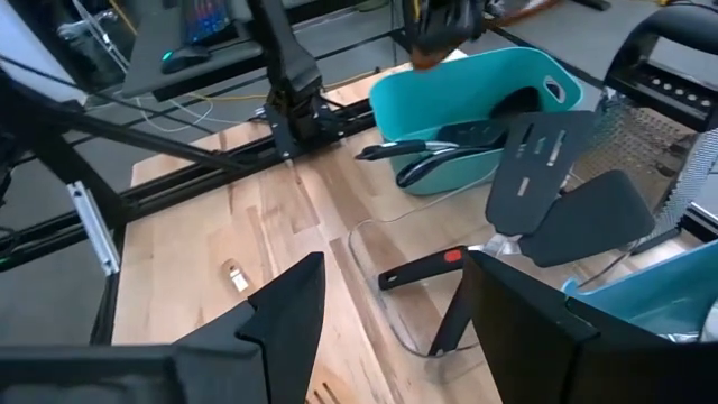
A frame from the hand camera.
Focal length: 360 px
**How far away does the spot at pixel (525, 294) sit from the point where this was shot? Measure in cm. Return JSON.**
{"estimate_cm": 7.6}

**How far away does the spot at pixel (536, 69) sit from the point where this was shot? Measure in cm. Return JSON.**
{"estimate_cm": 56.7}

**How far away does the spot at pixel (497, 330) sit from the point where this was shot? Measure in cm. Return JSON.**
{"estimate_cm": 8.4}

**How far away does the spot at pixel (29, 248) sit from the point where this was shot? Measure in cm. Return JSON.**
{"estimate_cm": 62.0}

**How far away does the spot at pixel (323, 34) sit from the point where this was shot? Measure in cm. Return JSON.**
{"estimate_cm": 325.0}

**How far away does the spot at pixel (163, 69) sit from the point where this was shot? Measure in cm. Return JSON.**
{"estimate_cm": 91.9}

